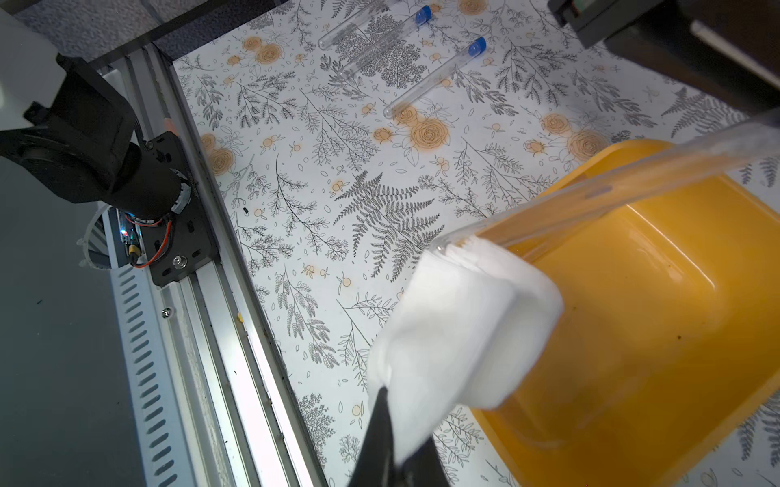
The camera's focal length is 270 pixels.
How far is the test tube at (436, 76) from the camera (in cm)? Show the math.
Physical span ≈ 15.8 cm
Opposite edges: (384, 115), (485, 41)
Apparent span = √((485 − 384)² + (115 − 41)²) = 125 px
Depth = focal length × physical span / apparent span = 270 × 15.8 / 125 = 34.1 cm
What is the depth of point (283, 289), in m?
0.279
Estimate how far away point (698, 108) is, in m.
0.296
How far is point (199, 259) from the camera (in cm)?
29.5
